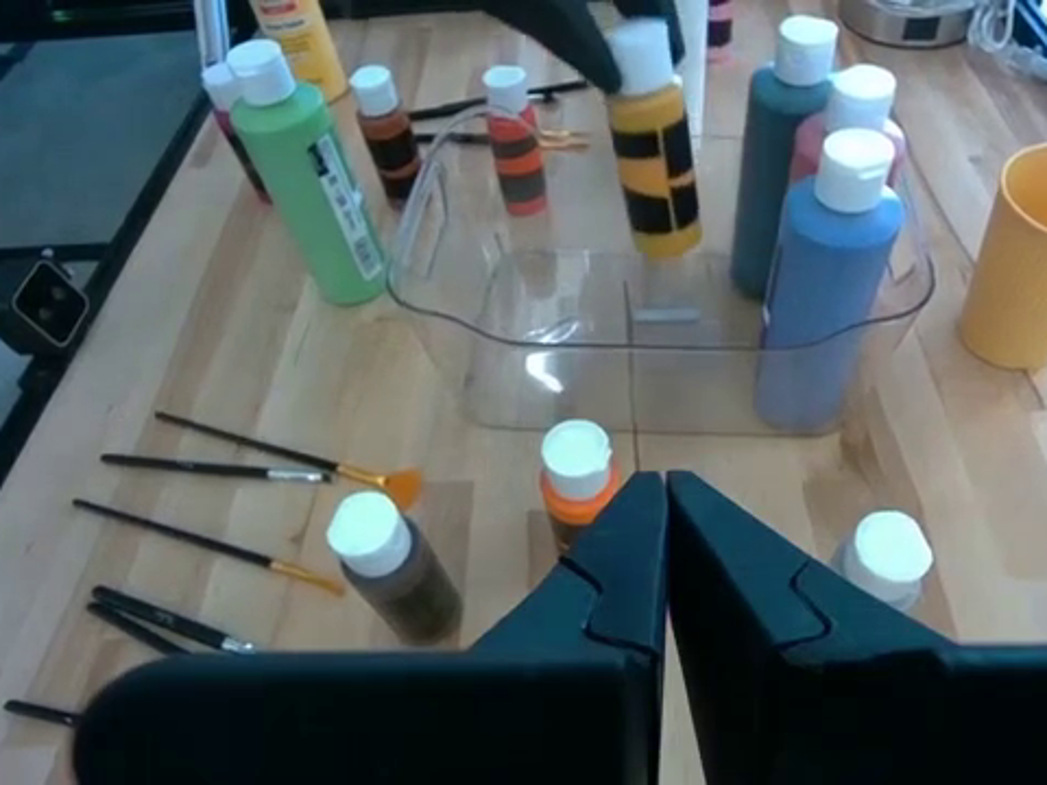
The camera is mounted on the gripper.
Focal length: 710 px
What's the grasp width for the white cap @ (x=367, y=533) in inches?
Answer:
1.3 inches
